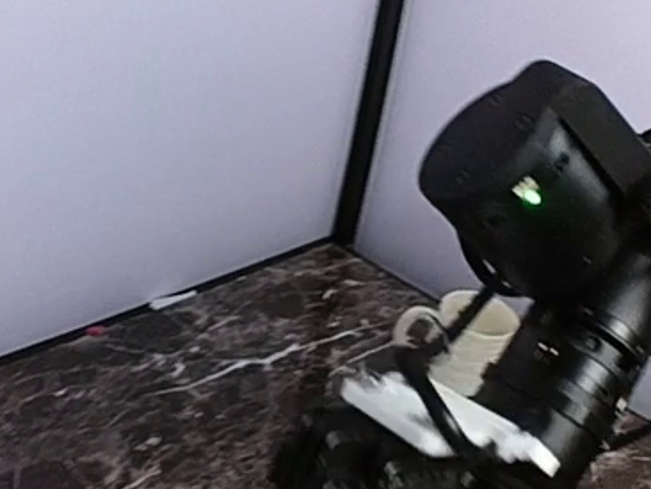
Input: Along the viewing direction, how far away is the spot at [260, 347] (millimetres)?
Output: 686 mm
Input: Which one's nearer, the spot at [603, 239] or the spot at [13, 368]?
Output: the spot at [603, 239]
Input: please estimate depth for the spot at [290, 214]
[millimetres]
Output: 894 mm
Input: Depth estimate for the spot at [0, 367], please. [millimetres]
Output: 564 mm
Input: In this picture, how far from the camera is the spot at [502, 377] (millimetres)?
Output: 225 mm
Input: What's the camera depth reading for the spot at [385, 212] (millimetres)?
Output: 963 mm
Input: Measure the spot at [603, 239] to the spot at [502, 377], straight line. [millimetres]
Output: 65 mm
